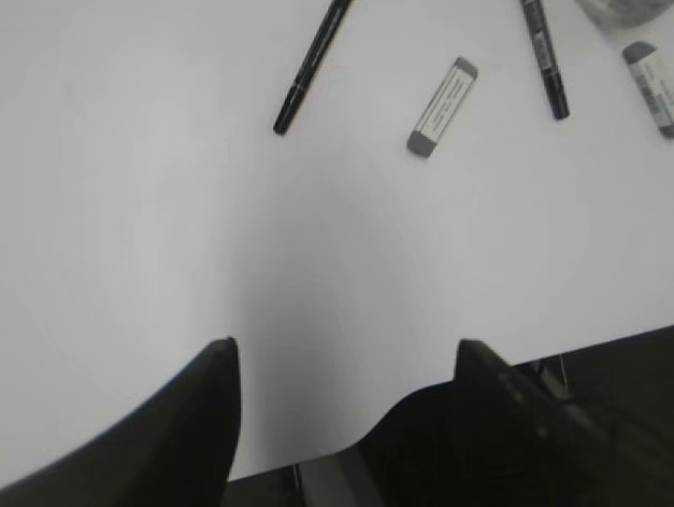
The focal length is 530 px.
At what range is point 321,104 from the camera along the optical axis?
30.7 cm

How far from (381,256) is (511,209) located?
0.288ft

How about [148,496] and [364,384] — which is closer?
[148,496]

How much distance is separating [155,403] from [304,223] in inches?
8.83

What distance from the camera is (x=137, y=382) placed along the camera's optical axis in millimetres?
300

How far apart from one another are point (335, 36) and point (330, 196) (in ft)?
0.31

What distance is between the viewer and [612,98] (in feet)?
1.10

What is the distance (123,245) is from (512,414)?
0.26 metres

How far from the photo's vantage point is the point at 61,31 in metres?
0.28

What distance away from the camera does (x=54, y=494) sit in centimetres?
6.4

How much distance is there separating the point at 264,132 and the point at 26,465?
0.734 ft

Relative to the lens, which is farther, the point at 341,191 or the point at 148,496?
the point at 341,191

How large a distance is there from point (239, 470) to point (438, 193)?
20.0 cm

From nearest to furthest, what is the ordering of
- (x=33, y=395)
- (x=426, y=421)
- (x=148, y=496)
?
1. (x=148, y=496)
2. (x=33, y=395)
3. (x=426, y=421)

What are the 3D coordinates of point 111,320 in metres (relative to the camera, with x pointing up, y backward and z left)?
(-0.037, -0.296, 0.125)

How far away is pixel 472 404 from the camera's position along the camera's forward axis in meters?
0.11

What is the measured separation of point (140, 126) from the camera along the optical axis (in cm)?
29.2

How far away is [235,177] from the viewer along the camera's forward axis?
30.2cm

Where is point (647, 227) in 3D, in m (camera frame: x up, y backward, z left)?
(0.017, -0.345, -0.201)

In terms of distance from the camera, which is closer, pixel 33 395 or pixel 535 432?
pixel 535 432

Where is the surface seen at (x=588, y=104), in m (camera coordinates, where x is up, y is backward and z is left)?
(0.094, -0.334, -0.158)

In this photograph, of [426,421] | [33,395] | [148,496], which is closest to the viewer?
[148,496]

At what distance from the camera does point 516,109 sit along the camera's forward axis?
12.85 inches
